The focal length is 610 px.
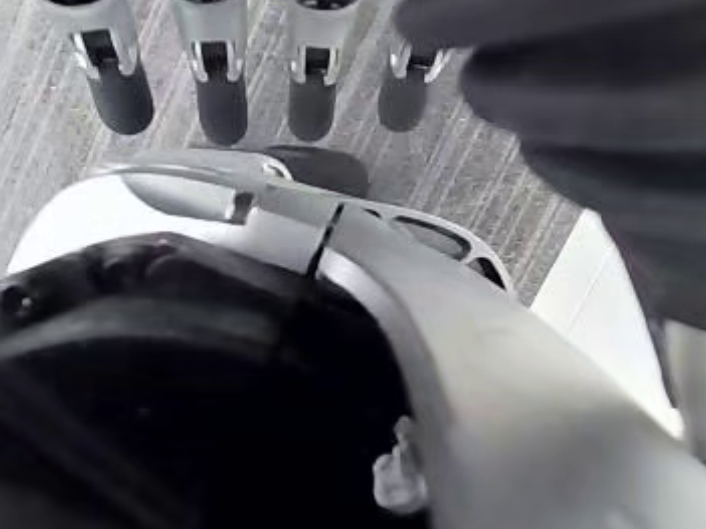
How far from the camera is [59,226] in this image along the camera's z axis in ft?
0.52

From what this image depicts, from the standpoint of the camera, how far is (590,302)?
54.0 centimetres

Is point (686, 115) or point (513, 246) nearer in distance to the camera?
point (686, 115)

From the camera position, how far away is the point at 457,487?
71 millimetres

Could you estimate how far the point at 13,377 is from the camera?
8.8 centimetres

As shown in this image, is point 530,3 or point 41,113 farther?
point 41,113

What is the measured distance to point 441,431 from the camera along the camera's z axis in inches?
2.91

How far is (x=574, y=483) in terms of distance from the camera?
79 millimetres

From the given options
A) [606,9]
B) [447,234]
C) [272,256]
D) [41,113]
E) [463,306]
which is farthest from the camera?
[41,113]

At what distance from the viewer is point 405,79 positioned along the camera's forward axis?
7.29 inches

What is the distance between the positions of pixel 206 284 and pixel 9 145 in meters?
0.55

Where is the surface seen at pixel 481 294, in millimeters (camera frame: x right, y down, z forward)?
(19, 4, 89)

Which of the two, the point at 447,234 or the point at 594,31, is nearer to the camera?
the point at 594,31

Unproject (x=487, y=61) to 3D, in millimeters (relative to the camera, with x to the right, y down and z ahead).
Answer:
(16, -25, 71)

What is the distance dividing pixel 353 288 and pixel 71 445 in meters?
0.04

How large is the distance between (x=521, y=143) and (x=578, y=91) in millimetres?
15

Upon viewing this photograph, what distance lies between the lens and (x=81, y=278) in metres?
0.11

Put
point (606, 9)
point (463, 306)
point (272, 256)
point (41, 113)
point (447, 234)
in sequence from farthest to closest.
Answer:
point (41, 113) > point (447, 234) > point (272, 256) > point (463, 306) > point (606, 9)

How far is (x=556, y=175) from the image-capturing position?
0.07m

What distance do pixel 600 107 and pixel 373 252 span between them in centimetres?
3.7

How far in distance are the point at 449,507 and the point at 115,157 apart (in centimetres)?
56.0

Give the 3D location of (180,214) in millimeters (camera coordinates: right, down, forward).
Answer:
(-37, -11, 132)

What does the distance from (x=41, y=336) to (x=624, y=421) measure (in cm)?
8.7
